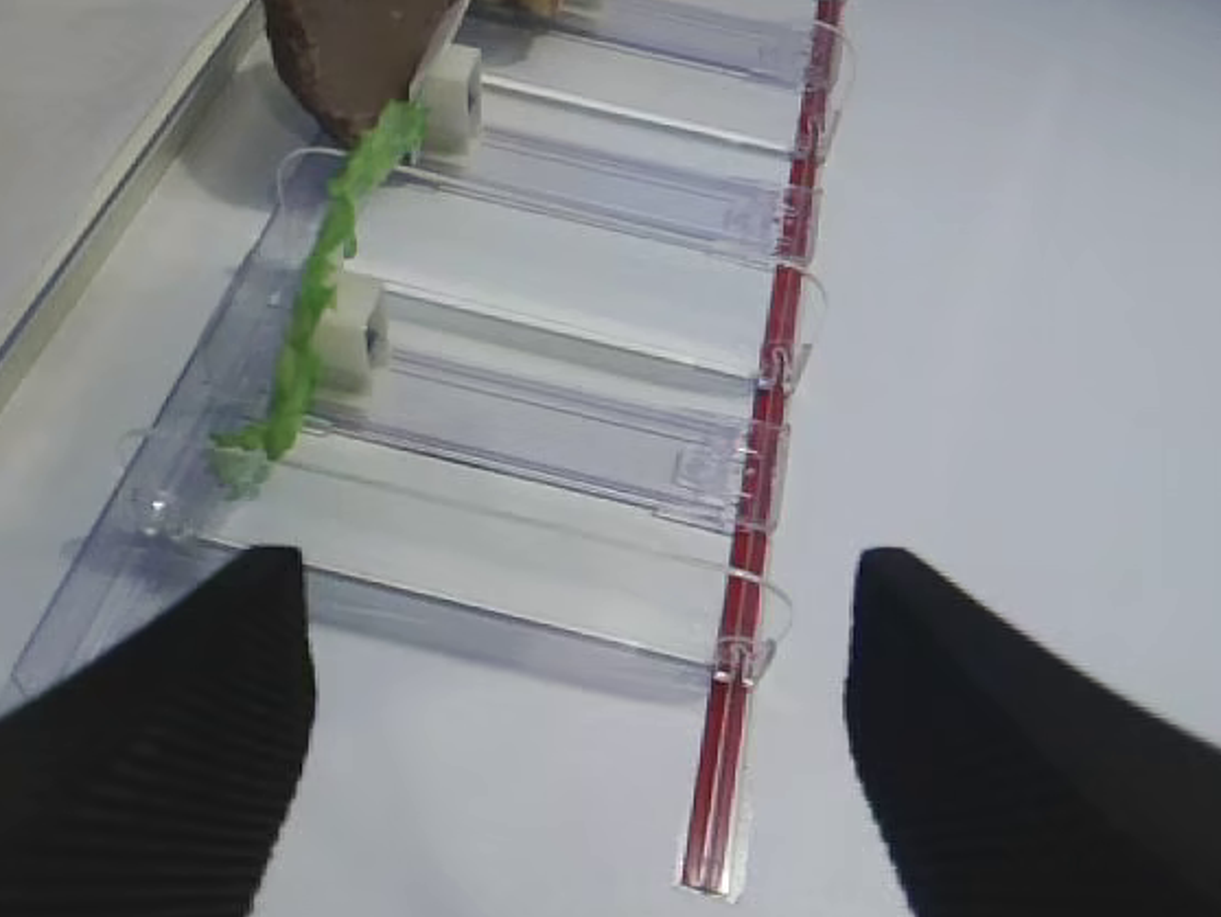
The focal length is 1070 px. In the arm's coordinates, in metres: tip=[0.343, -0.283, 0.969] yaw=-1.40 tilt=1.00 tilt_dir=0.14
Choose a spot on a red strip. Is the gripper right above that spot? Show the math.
Red strip: at (729, 699)
Going straight down, the gripper lands at: (540, 895)
Offset right in the image ≈ 0.050 m
Offset up in the image ≈ 0.050 m
Image right, in the arm's axes = (cos(yaw), sin(yaw)) = (cos(-1.40), sin(-1.40)) = (0.170, -0.985)
Image up, in the arm's axes = (-sin(yaw), cos(yaw)) = (0.985, 0.170)
Move = offset right × image right + offset up × image up = 0.050 × (0.170, -0.985) + 0.050 × (0.985, 0.170) = (0.058, -0.041) m
New position = tip + move = (0.343, -0.283) + (0.058, -0.041) = (0.401, -0.324) m
Length of the move = √(0.058² + (-0.041)²) = 0.071 m
Lined up (within 0.02 m)? 0.071 ≥ 0.02, so no
